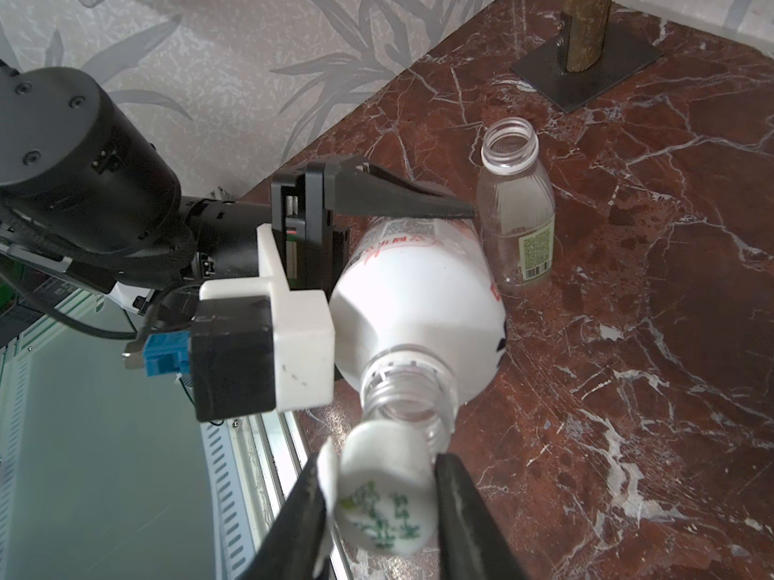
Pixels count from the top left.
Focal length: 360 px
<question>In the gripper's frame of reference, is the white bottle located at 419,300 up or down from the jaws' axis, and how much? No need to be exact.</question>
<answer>The white bottle located at 419,300 is 18 mm up.</answer>
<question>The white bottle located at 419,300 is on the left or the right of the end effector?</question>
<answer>Easy: right.</answer>
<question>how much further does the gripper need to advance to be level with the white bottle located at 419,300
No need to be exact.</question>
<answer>The white bottle located at 419,300 is 49 mm ahead.</answer>
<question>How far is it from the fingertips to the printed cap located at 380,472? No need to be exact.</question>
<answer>13 mm, roughly.</answer>
